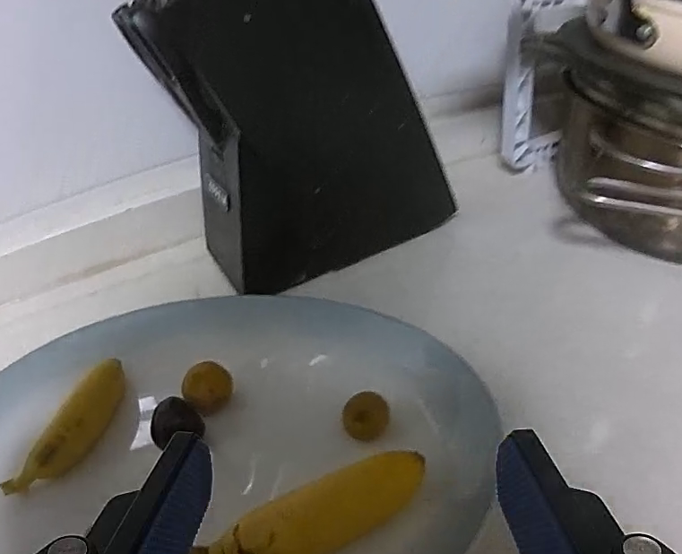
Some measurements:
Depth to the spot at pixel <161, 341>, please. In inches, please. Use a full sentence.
The spot at pixel <161, 341> has a depth from the camera of 12.5in.
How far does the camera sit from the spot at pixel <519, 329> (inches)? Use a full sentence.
Measured from the camera, the spot at pixel <519, 329> is 12.6in away.
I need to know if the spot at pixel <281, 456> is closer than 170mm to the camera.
no
